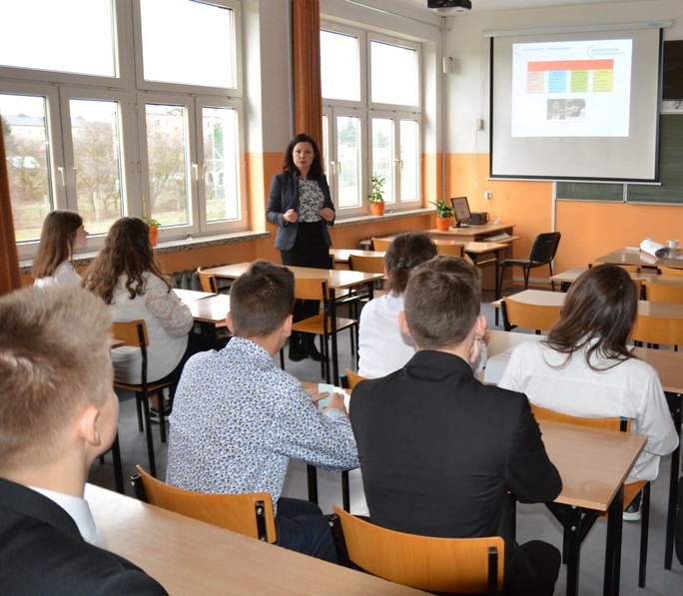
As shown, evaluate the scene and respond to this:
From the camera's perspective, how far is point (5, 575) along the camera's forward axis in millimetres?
837

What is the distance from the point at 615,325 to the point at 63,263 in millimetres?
2766

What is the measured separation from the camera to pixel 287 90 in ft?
23.2

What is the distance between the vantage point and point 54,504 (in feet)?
3.03

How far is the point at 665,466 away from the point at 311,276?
2.50 meters

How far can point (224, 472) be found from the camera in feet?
6.57

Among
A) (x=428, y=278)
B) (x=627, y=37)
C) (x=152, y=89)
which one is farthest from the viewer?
(x=627, y=37)

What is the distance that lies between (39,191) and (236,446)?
3901mm

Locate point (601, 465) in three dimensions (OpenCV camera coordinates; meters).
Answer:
(0.70, 0.45, 2.06)

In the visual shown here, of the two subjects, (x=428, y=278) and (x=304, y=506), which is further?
(x=304, y=506)

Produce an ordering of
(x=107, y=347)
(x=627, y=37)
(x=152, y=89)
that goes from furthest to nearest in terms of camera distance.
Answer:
(x=627, y=37), (x=152, y=89), (x=107, y=347)

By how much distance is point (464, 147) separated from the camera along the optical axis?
31.5 feet

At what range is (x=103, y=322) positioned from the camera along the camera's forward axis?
3.23 ft

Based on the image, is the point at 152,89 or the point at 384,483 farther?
the point at 152,89

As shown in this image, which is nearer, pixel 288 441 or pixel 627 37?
pixel 288 441

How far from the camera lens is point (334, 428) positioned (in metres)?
2.05

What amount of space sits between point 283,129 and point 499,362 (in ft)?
15.1

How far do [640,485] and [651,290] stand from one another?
2.27m

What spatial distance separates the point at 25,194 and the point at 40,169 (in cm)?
21

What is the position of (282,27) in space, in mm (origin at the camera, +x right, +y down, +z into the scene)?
(-532, -2424, 6906)

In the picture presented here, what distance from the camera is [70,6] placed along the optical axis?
5.35 meters

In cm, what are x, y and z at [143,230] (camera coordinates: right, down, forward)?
(-97, -33, 376)

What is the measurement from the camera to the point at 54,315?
3.09 ft
